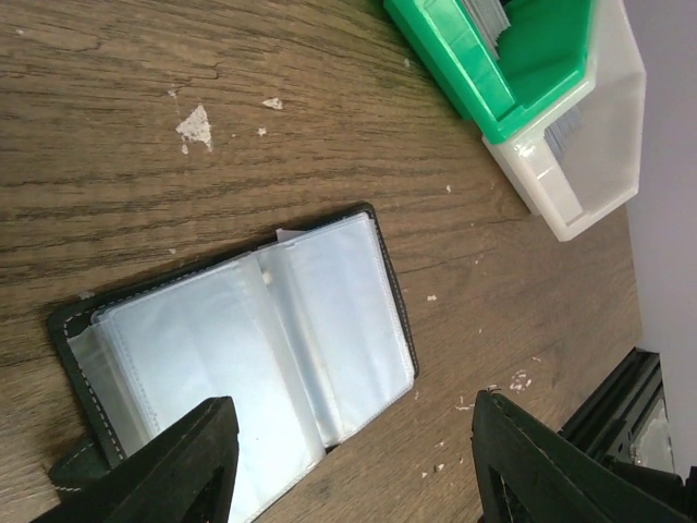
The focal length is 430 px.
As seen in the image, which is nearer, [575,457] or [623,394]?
[575,457]

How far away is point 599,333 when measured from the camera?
481 mm

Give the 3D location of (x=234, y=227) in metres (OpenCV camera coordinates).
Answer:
(-0.050, -0.016, 0.181)

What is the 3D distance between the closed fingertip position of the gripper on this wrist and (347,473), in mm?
137

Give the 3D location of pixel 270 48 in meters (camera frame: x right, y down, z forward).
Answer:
(-0.039, -0.102, 0.200)

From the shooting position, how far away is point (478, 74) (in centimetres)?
25.8

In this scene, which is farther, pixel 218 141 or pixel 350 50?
pixel 350 50

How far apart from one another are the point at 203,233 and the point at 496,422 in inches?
5.21

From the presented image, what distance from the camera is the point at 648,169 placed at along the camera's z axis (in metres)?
0.608

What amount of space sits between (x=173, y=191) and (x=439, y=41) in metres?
0.172

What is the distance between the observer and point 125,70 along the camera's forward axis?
155 mm

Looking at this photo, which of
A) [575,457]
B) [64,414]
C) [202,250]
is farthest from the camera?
[202,250]

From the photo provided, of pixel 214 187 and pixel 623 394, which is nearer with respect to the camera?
pixel 214 187

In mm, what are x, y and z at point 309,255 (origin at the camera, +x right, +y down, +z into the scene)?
(-19, -4, 191)

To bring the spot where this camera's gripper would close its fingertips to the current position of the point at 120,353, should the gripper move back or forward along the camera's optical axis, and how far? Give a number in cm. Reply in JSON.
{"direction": "forward", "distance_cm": 4.1}

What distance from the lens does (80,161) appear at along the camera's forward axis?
0.143 metres

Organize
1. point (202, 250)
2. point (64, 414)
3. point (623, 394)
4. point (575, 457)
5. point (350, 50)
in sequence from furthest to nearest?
point (623, 394)
point (350, 50)
point (202, 250)
point (64, 414)
point (575, 457)

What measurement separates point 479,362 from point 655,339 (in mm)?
502

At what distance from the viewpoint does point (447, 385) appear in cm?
27.4

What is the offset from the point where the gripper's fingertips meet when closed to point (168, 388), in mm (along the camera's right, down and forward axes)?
(-64, 7, 50)

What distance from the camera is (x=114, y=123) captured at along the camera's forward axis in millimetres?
151

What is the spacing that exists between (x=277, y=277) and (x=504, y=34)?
0.278 m

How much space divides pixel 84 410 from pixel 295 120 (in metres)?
0.149

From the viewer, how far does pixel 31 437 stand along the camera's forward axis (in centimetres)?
12.8

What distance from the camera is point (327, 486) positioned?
0.203m

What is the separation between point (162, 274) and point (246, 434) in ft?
0.226

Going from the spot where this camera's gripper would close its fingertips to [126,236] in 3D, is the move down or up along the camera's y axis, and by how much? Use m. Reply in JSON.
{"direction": "up", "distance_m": 0.045}
